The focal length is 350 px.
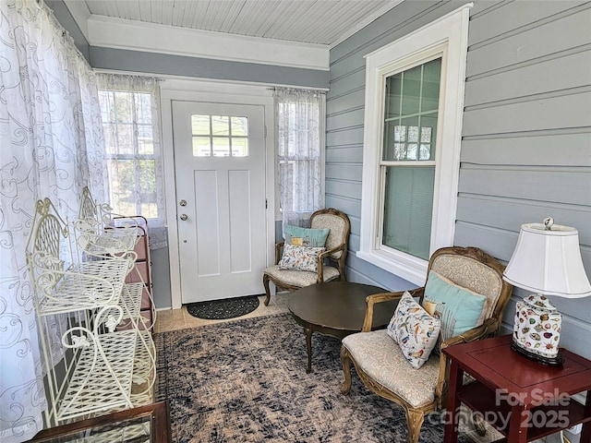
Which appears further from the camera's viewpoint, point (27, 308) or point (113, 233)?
point (113, 233)

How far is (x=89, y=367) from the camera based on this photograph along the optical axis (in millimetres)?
1818

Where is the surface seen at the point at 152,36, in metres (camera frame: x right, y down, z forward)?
(-1.28, -1.66, 3.18)

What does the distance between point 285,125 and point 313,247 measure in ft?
4.32

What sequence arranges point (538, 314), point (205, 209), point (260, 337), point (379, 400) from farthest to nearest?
point (205, 209), point (260, 337), point (379, 400), point (538, 314)

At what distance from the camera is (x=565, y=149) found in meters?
1.62

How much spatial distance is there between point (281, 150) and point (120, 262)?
7.26 ft

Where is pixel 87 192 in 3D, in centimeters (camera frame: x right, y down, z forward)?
(-135, -19, 230)

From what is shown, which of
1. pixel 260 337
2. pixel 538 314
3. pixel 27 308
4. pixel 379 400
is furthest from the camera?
pixel 260 337

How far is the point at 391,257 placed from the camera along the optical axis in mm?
2967

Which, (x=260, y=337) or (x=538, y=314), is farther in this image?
(x=260, y=337)

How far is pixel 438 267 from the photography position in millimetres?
2234

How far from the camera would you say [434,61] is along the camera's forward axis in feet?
8.00

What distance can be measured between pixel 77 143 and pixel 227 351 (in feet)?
5.98

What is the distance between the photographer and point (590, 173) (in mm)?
1531

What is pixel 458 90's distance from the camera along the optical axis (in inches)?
84.9

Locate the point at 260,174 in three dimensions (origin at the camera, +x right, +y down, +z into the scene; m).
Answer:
(-0.37, -0.50, 3.79)

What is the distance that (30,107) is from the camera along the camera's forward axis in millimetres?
1367

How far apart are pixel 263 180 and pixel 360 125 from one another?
1.18 metres

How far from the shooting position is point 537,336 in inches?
59.9

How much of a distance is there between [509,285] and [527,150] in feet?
2.28

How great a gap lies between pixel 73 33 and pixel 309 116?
85.7 inches
